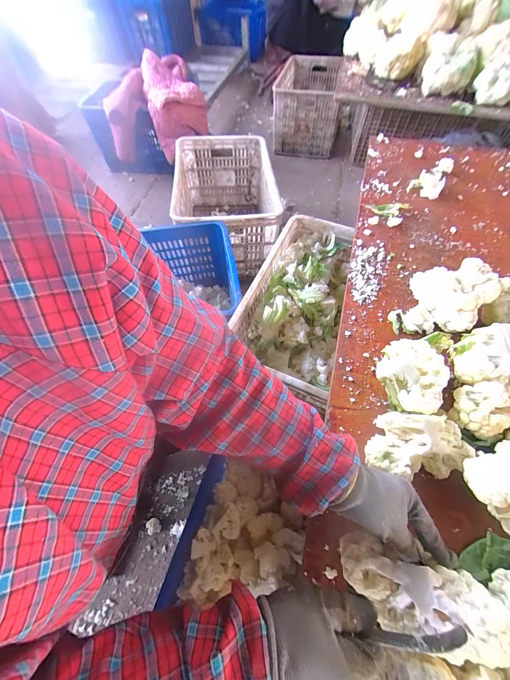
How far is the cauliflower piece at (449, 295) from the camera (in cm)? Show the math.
Opposite edges: (387, 316), (509, 283)
Physical span ≈ 23.7 cm
Apparent span = √((509 - 387)² + (316 - 283)²) = 126 px
Focal length ≈ 260 px
Distance from the camera = focal length × physical span / apparent span = 260 × 23.7 / 126 = 48.9 cm
